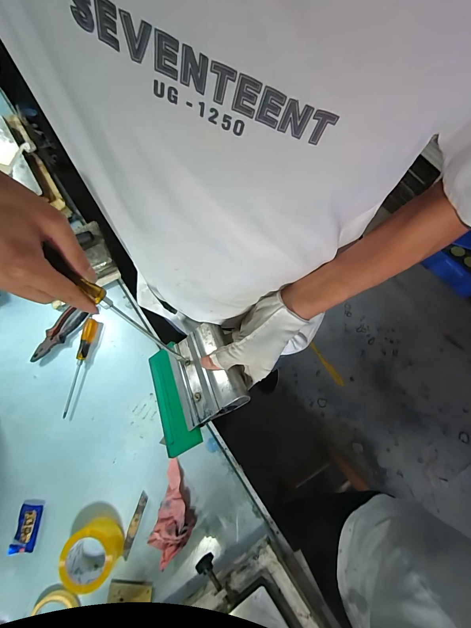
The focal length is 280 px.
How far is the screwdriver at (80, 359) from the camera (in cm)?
70.3
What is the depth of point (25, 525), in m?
0.61
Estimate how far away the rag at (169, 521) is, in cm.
60.2
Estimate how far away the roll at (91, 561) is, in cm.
57.7
